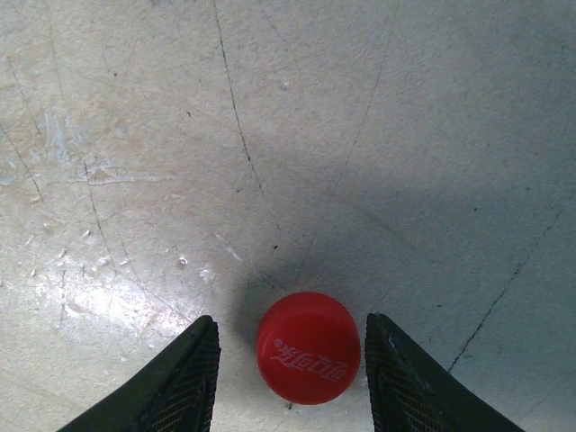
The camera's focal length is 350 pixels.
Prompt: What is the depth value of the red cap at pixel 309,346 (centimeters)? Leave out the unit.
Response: 9.3

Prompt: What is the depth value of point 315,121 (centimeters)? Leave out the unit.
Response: 10.1

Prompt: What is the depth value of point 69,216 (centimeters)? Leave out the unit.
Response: 10.5

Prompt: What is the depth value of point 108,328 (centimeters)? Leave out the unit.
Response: 10.8

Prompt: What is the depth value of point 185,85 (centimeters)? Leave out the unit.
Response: 10.1

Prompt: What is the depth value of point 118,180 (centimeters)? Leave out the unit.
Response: 10.4

